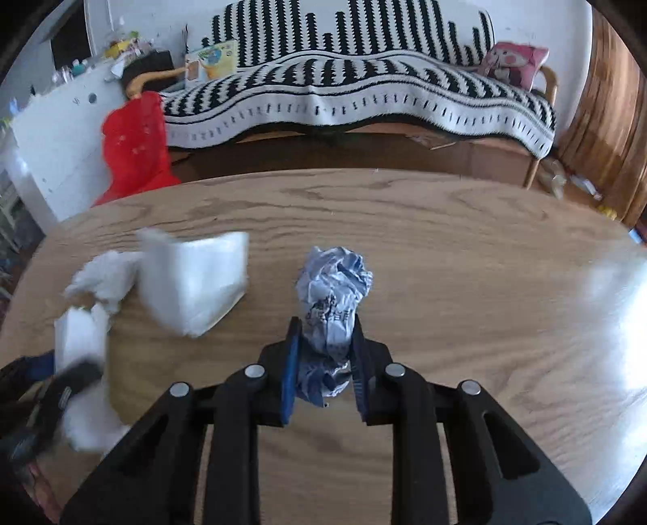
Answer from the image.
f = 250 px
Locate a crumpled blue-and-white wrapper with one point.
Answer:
x=331, y=307
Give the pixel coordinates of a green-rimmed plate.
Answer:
No green-rimmed plate in view, so I can't say.
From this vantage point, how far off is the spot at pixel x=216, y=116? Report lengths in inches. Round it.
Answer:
25 inches.
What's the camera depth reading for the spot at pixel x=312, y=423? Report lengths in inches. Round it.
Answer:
4 inches.
